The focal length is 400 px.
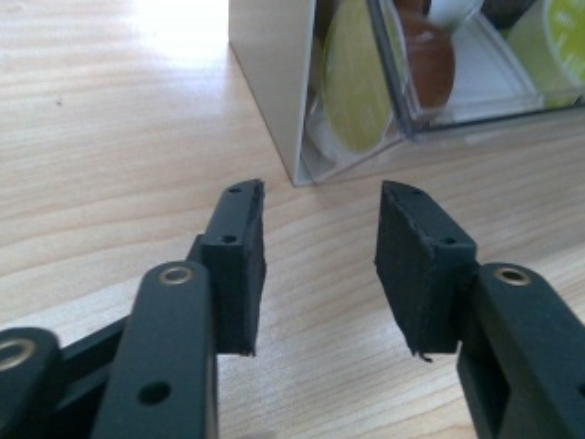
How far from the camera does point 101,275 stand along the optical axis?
159 mm

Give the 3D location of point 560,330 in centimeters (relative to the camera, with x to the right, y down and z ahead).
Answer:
(4.1, 1.7, 6.0)

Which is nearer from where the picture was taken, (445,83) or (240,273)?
(240,273)

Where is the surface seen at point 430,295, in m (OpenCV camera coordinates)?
(0.028, 0.015, 0.080)

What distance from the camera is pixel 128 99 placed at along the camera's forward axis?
0.21 metres

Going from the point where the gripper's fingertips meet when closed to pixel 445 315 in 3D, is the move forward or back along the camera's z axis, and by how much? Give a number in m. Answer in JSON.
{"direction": "back", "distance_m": 0.027}

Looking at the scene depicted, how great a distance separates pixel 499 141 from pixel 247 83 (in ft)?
0.52

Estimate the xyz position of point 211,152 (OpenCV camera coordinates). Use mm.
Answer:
(-41, -34, 202)

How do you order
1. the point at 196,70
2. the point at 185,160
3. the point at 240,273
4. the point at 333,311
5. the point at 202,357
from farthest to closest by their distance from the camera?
the point at 196,70 > the point at 185,160 > the point at 333,311 > the point at 240,273 > the point at 202,357

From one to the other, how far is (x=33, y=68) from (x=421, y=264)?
9.19 inches

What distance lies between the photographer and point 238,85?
0.23 m

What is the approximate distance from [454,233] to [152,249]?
0.418 feet

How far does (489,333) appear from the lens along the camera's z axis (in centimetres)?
6.7

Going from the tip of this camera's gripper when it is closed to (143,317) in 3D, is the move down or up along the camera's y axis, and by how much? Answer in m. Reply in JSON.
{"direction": "down", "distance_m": 0.021}

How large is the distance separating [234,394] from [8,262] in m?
0.10

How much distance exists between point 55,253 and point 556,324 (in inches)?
6.68

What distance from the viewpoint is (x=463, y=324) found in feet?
0.26

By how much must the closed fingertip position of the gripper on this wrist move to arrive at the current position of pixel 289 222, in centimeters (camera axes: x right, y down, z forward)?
(-0.7, 0.6, 7.9)

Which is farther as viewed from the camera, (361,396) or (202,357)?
(361,396)

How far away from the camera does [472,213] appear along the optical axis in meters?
0.21

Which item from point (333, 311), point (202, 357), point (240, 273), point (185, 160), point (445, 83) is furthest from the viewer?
point (185, 160)

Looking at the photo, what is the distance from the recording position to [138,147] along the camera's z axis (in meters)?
0.20

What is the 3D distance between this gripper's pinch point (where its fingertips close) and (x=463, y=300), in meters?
0.04

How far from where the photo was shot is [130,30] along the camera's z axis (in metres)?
0.25

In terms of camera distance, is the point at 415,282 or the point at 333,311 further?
the point at 333,311

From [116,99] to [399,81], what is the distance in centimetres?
16.0

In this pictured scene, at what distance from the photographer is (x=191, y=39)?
0.824 ft
